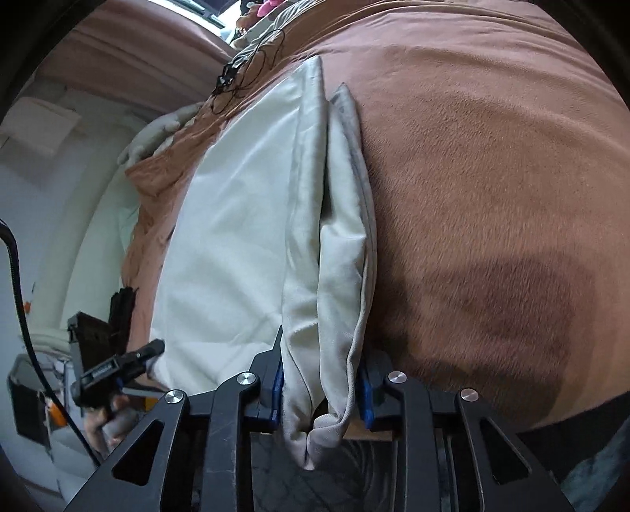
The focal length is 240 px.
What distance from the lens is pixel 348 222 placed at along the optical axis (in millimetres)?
104

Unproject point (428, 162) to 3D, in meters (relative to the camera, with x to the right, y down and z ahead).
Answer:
(0.071, -0.071, 0.135)

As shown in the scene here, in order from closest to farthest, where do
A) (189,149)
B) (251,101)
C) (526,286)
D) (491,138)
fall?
(526,286) < (491,138) < (251,101) < (189,149)

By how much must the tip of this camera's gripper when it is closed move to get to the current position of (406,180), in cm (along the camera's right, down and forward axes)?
(5.6, -9.5, 1.4)

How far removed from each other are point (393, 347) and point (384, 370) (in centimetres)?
3.7

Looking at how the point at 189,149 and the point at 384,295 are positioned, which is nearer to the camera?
the point at 384,295

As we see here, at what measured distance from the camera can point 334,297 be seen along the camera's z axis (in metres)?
0.094

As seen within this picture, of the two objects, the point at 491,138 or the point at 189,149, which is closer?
the point at 491,138

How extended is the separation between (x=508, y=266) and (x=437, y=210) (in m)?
0.052

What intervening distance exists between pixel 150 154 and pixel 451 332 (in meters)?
1.570

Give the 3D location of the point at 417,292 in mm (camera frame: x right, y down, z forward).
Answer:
(52, 11, 119)

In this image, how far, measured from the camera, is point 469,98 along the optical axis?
0.120 m

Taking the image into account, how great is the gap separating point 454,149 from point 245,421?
17.7cm

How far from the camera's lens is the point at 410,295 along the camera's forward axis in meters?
0.121

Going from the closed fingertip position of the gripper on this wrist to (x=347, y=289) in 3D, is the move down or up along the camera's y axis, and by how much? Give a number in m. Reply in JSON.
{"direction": "up", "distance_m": 0.030}

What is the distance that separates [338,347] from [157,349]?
11.68 inches

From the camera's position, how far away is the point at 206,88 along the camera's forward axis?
1.273 meters

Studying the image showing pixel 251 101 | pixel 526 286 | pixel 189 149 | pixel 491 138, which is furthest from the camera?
pixel 189 149

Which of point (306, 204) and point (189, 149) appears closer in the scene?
point (306, 204)

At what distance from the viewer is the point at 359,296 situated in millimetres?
96

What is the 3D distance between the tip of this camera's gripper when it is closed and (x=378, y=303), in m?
0.037

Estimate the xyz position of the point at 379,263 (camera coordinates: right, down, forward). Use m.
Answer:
(0.036, -0.005, 0.140)

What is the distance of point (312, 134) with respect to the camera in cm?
13.3

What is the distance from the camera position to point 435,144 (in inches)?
5.28

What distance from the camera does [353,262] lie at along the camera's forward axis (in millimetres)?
95

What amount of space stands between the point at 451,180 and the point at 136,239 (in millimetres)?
1423

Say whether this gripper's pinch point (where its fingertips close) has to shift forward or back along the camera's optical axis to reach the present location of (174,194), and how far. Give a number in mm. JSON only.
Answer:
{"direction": "forward", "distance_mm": 681}
